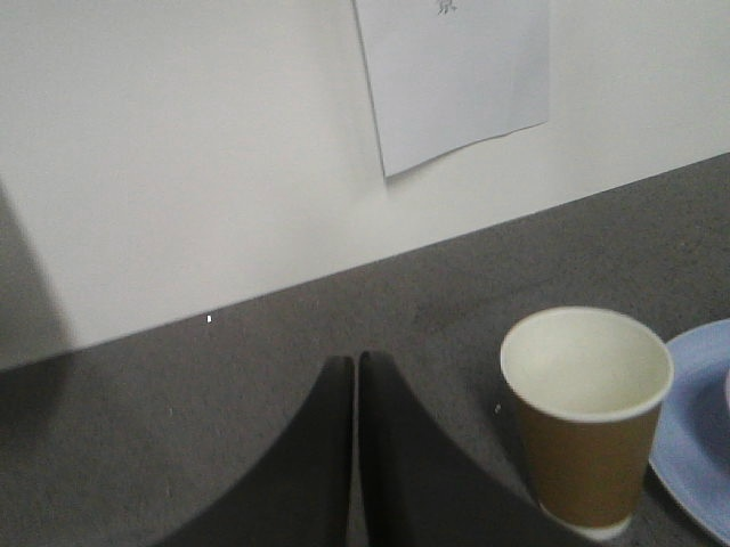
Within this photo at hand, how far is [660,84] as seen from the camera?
63.8 centimetres

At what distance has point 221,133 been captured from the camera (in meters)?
0.571

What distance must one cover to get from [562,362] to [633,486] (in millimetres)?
76

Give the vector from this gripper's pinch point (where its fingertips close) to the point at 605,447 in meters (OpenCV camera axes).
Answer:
(0.128, 0.070, 0.169)

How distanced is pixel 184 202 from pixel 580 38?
449mm

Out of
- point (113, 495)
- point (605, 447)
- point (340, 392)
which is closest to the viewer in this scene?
point (340, 392)

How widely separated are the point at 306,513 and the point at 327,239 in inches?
23.28

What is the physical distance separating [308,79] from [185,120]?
128 mm

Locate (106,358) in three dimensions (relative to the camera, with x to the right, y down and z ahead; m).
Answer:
(-0.266, 0.118, 0.615)

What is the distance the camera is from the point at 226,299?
2.181 ft

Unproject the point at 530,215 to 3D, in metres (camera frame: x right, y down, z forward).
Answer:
(0.215, -0.040, 0.682)

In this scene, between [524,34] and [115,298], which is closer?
[524,34]

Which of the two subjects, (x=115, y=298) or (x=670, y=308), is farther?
(x=115, y=298)

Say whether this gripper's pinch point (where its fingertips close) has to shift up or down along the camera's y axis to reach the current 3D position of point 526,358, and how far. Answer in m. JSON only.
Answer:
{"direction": "down", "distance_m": 0.037}

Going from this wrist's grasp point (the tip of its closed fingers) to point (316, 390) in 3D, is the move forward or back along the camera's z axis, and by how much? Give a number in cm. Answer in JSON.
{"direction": "back", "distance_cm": 2.0}

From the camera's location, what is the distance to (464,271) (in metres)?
0.617

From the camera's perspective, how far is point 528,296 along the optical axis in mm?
559

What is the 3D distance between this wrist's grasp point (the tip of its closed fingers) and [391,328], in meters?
0.445

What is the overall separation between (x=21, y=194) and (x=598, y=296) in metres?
0.567

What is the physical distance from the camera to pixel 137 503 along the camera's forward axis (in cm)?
44.4

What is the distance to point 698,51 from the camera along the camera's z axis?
62.6 cm

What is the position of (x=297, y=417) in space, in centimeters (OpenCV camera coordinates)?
(-0.9, 2.7, 9.0)

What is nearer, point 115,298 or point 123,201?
point 123,201

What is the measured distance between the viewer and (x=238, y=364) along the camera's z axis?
56.2 centimetres

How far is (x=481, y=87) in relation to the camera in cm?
59.1

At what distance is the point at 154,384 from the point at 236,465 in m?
0.154

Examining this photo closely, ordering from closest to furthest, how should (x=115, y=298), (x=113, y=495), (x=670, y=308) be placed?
1. (x=113, y=495)
2. (x=670, y=308)
3. (x=115, y=298)
